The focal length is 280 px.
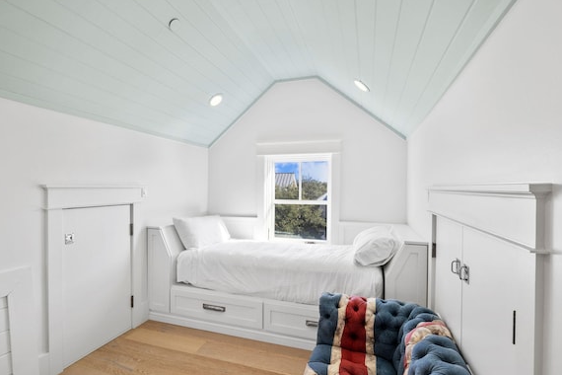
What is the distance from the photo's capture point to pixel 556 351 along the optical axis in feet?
2.19

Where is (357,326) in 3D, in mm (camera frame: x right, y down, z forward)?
(477, 868, 1747)

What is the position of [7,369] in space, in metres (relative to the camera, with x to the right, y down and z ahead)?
(-1.65, 1.10, 1.63)

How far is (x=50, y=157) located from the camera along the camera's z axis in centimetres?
198

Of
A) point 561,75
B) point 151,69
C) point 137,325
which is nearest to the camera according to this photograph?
point 561,75

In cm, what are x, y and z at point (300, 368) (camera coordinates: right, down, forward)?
(14, 135, 206)

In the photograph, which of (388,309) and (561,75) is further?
(388,309)

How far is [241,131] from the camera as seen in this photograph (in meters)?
3.87

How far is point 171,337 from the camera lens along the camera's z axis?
2475mm

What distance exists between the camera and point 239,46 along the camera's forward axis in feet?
8.55

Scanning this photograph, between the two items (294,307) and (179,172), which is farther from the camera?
(179,172)

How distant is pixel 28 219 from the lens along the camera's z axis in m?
1.83

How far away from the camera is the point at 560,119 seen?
686 mm

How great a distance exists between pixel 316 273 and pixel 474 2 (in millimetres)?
1975

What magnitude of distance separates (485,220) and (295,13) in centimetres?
179

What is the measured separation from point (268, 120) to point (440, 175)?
7.89 feet

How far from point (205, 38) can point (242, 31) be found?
0.34m

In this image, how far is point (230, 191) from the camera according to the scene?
155 inches

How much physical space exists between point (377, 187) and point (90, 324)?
10.3 ft

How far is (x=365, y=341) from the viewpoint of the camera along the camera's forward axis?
172 centimetres

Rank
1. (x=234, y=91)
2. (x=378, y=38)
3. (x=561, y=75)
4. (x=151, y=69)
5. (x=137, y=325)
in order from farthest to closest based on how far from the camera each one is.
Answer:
(x=234, y=91)
(x=137, y=325)
(x=151, y=69)
(x=378, y=38)
(x=561, y=75)

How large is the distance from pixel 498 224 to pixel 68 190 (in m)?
2.56

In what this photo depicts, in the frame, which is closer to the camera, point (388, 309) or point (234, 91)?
point (388, 309)
